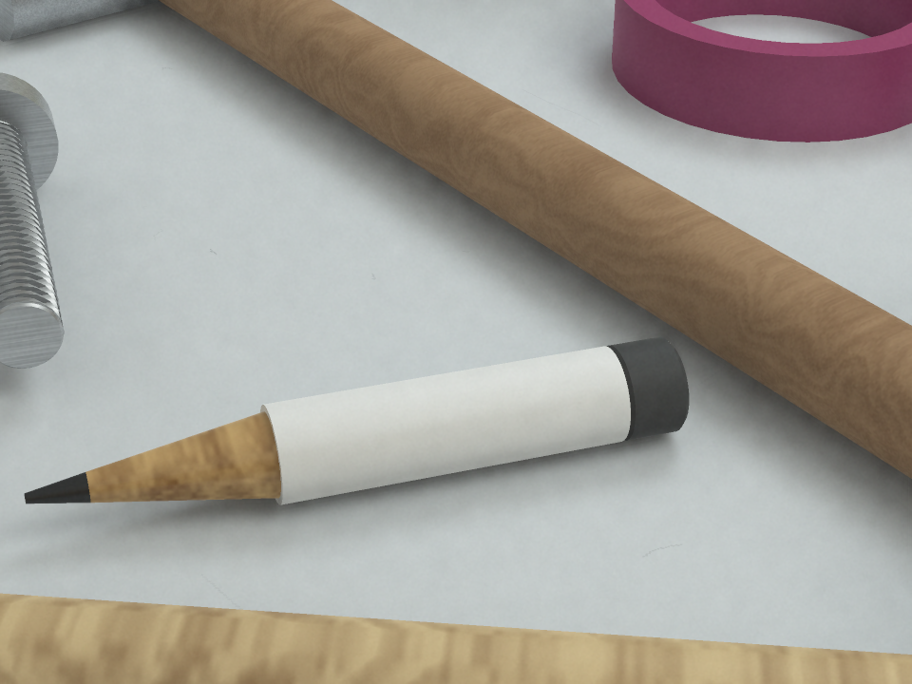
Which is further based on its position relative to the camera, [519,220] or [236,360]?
[519,220]

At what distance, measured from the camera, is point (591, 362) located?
1.113ft

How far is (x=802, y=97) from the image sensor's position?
453mm

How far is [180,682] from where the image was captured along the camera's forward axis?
10.28 inches

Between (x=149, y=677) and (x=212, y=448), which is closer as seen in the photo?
(x=149, y=677)

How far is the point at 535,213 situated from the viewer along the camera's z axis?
0.398 metres

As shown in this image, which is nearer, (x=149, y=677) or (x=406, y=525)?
(x=149, y=677)

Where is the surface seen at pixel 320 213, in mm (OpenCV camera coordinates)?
(-33, -31, 426)

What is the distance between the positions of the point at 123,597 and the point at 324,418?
0.157 feet

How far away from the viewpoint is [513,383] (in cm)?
33.4

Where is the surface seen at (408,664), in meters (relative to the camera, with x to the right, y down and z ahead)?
(-0.007, 0.047, 0.261)

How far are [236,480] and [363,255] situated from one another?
0.101 m

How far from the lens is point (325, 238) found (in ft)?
1.365

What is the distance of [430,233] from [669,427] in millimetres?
98

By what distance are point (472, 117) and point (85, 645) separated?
19.0cm

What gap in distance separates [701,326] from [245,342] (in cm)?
9.6

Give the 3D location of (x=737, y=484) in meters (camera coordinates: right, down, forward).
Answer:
(0.054, 0.027, 0.339)

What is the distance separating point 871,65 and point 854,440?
144 mm

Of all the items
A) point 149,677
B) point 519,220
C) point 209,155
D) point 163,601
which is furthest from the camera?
point 209,155

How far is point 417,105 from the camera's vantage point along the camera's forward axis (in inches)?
16.86

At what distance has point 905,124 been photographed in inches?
18.43

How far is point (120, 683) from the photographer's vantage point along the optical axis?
262 mm

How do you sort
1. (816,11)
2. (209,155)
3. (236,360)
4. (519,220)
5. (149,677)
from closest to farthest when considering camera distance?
(149,677), (236,360), (519,220), (209,155), (816,11)
